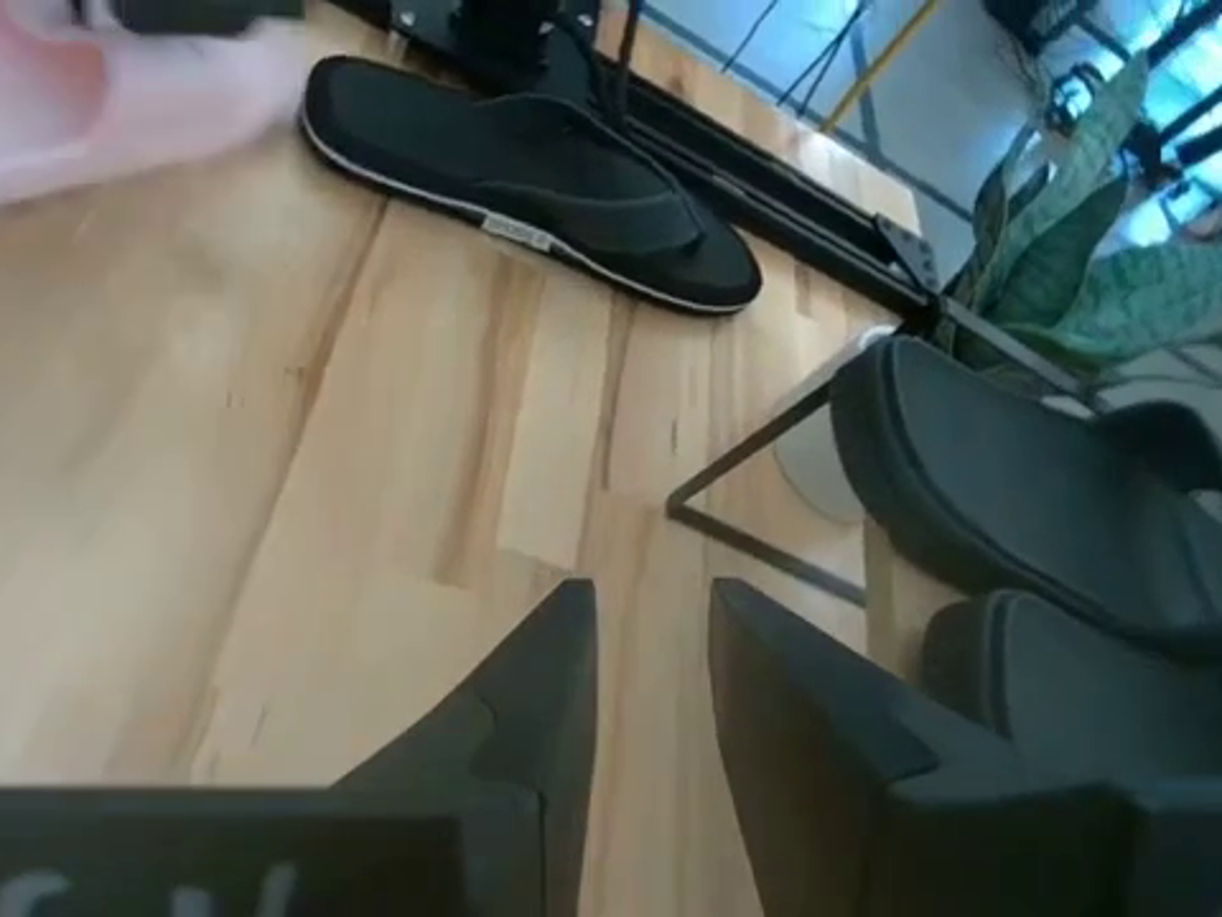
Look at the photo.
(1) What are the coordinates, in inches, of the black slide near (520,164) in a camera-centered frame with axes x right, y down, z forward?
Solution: (-1.4, -6.5, 17.9)
